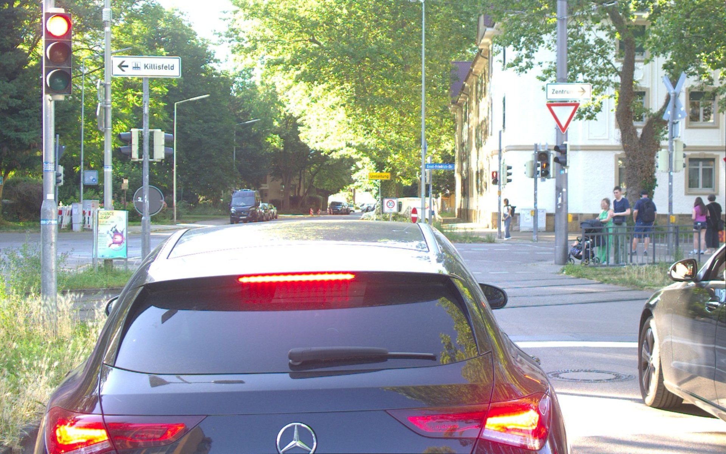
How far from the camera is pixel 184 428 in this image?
11.7 ft

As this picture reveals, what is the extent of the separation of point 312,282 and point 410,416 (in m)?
0.60

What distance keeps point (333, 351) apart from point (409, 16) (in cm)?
5887

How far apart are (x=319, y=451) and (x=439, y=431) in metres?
0.35

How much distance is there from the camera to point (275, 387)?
3.79 m

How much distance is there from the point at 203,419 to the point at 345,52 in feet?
195

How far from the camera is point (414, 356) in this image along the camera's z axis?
3.82m

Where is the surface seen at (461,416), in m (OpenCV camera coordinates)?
(0.28, 0.54, 3.66)

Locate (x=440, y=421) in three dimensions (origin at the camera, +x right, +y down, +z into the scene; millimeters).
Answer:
(226, 558, 3651)

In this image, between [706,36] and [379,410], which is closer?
[379,410]

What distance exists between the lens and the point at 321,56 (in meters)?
62.1

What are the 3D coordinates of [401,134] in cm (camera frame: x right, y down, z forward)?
(201, -432, 6428)

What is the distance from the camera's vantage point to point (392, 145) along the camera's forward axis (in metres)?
62.7

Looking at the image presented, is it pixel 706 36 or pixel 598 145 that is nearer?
pixel 706 36

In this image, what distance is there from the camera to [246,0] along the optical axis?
66273mm

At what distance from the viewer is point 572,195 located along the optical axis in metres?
58.5

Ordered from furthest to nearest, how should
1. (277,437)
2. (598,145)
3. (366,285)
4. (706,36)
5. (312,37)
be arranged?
(312,37), (598,145), (706,36), (366,285), (277,437)

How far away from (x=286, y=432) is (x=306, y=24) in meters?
64.9

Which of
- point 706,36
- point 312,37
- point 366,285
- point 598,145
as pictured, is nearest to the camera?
point 366,285

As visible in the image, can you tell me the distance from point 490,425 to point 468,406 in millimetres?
128

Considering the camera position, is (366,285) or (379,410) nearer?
(379,410)

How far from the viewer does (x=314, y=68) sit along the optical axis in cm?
7499

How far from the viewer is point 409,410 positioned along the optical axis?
3646 mm
